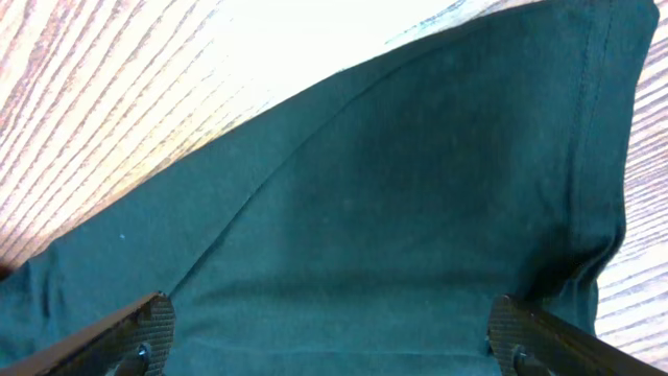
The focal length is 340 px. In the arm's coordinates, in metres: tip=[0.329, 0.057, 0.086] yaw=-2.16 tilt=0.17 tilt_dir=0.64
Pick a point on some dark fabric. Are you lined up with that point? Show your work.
Dark fabric: pixel (411, 196)
Spot straight below the gripper: (360, 188)
Error right in the image ≈ 0.027 m
Error up in the image ≈ -0.002 m
Image right, in the arm's axes = (cos(yaw), sin(yaw)) = (cos(-2.16), sin(-2.16)) = (-0.556, -0.831)
Image up, in the arm's axes = (-sin(yaw), cos(yaw)) = (0.831, -0.556)
Move = error right × image right + error up × image up = 0.027 × (-0.556, -0.831) + (-0.002) × (0.831, -0.556) = (-0.017, -0.021) m
New position = tip + move = (0.329, 0.057) + (-0.017, -0.021) = (0.312, 0.036) m
Distance to move = √((-0.017)² + (-0.021)²) = 0.027 m
Lined up (within 0.02 m)? 0.027 ≥ 0.02, so no
